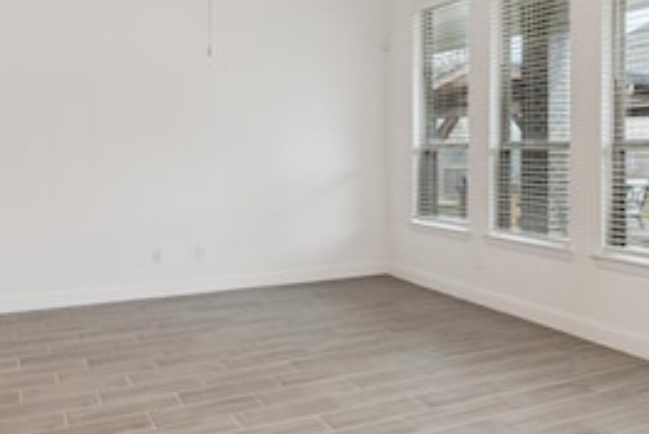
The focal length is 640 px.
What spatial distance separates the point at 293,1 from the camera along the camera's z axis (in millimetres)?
6028

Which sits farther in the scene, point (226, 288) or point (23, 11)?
point (226, 288)

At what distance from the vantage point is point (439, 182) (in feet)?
20.3

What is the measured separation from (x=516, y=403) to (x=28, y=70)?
4.25 meters

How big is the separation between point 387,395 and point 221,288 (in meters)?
2.74

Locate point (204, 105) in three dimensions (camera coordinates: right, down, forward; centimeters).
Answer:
(-112, -104, 571)

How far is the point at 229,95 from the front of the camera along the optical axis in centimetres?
582

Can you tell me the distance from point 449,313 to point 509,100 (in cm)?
178

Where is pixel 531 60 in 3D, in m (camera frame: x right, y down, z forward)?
(1.58, -1.24, 4.98)

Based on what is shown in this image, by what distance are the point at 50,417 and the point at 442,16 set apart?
15.4ft

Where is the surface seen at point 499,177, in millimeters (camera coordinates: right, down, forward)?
(1409, -358, 5365)

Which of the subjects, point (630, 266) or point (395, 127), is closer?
point (630, 266)

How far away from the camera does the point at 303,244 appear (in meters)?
6.34

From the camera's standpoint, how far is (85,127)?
5.23 metres

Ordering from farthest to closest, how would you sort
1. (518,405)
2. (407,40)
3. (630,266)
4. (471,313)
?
(407,40)
(471,313)
(630,266)
(518,405)

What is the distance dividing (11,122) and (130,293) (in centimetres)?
174

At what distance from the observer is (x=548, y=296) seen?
192 inches

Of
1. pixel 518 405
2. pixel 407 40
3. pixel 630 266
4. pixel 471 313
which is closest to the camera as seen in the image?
pixel 518 405

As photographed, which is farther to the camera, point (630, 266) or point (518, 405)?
point (630, 266)

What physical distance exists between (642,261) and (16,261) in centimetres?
455

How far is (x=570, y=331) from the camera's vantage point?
468 cm

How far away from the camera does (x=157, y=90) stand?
216 inches

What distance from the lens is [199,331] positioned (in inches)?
183
